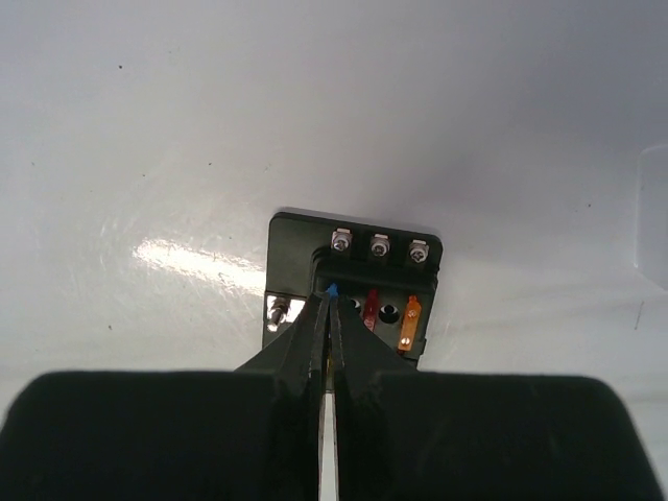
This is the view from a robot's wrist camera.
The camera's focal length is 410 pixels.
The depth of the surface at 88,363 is 8 inches.
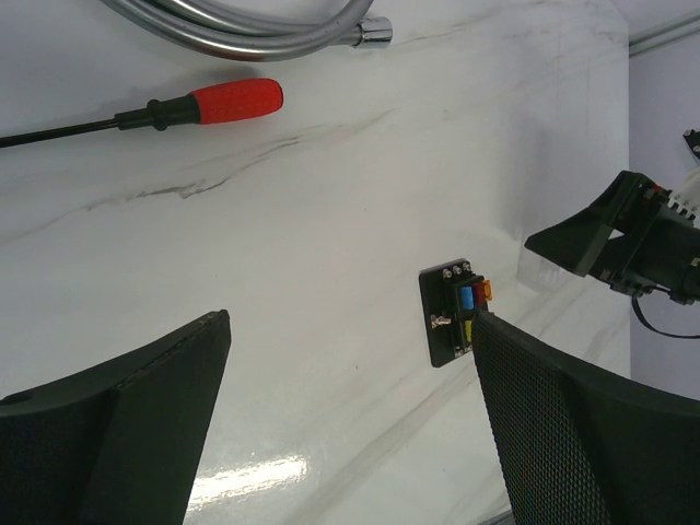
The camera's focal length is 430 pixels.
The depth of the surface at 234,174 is 11 inches.
